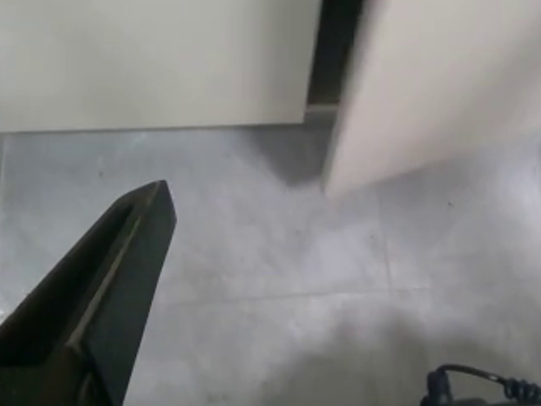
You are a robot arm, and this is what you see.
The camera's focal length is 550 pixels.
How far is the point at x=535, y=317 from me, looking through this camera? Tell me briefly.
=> Roughly 31.5 inches from the viewpoint.
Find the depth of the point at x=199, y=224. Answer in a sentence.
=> The point at x=199, y=224 sits about 33.0 inches away.
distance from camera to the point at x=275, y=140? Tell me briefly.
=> Roughly 34.7 inches.
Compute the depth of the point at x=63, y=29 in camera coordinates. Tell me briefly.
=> About 22.0 inches.
